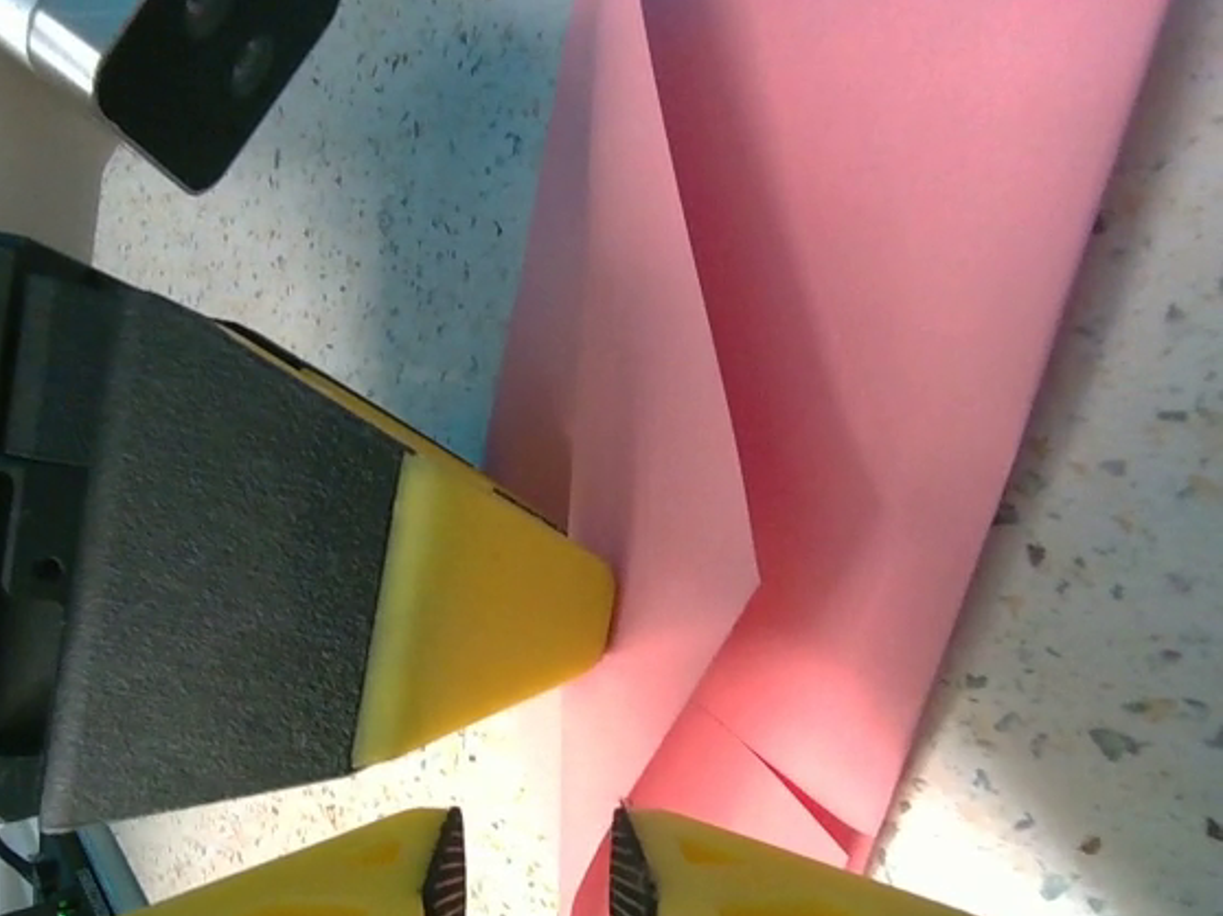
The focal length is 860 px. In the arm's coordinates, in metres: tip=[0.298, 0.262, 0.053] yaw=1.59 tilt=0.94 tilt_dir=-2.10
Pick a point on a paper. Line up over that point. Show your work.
Paper: pixel (888, 161)
Spot straight below the gripper: (770, 771)
Offset right in the picture ≈ 0.018 m
Offset up in the picture ≈ 0.080 m
Picture right, in the arm's axes = (cos(yaw), sin(yaw)) = (cos(1.59), sin(1.59)) = (-0.019, 1.000)
Picture up, in the arm's axes = (-sin(yaw), cos(yaw)) = (-1.000, -0.019)
Move = offset right × picture right + offset up × picture up = 0.018 × (-0.019, 1.000) + 0.080 × (-1.000, -0.019) = (-0.080, 0.016) m
Goal = tip + move = (0.298, 0.262) + (-0.080, 0.016) = (0.218, 0.278) m
Length of the move = √((-0.080)² + 0.016²) = 0.082 m
Already lined up (within 0.02 m)? 0.082 ≥ 0.02, so no
